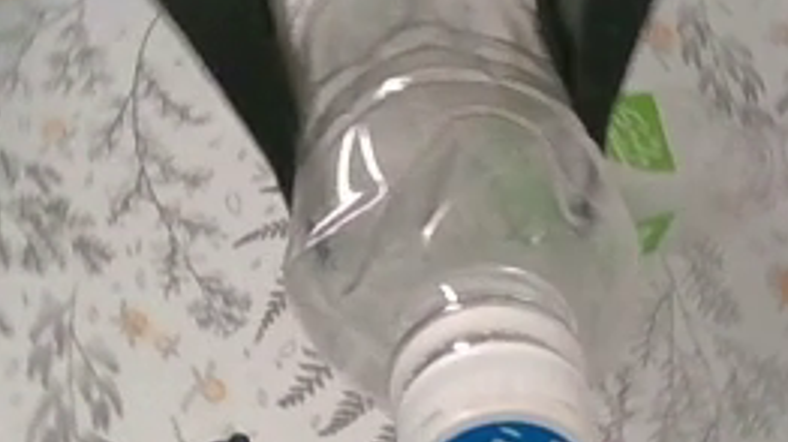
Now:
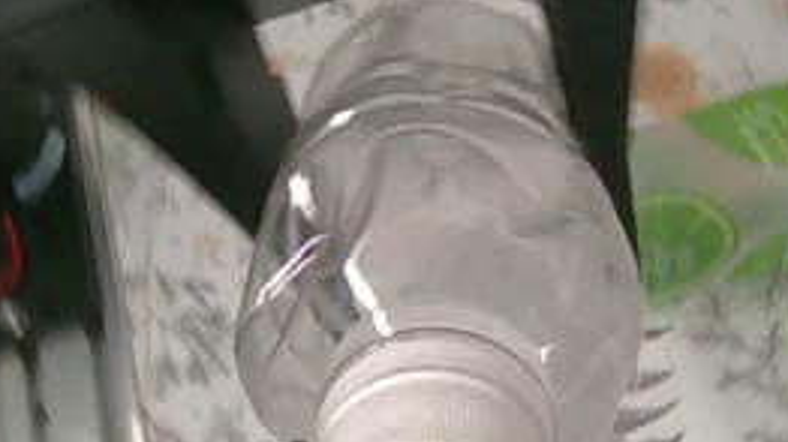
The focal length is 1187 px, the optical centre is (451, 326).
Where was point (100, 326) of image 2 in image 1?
out of view
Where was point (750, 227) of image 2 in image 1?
hidden
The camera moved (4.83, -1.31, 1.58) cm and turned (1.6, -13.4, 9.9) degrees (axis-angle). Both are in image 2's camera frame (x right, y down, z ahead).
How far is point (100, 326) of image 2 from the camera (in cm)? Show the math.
Match in image 1: out of view, so can't triangulate
Depth by eye ≈ 50.4 cm
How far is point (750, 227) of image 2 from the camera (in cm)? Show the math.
Match in image 1: hidden, so can't triangulate
Depth by eye ≈ 41.5 cm
